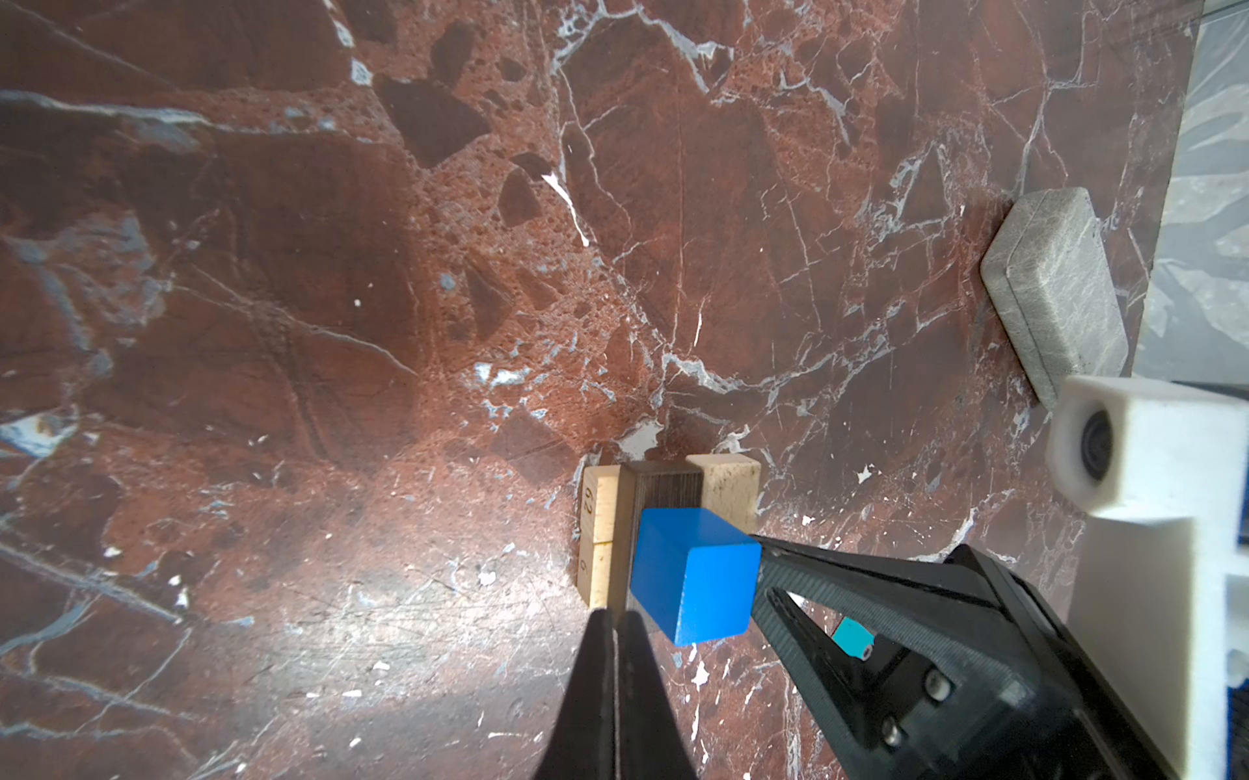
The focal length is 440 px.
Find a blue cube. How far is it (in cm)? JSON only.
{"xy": [696, 559], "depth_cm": 13.2}
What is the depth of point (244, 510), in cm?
13.0
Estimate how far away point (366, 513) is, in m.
0.144
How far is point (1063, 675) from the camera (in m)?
0.117
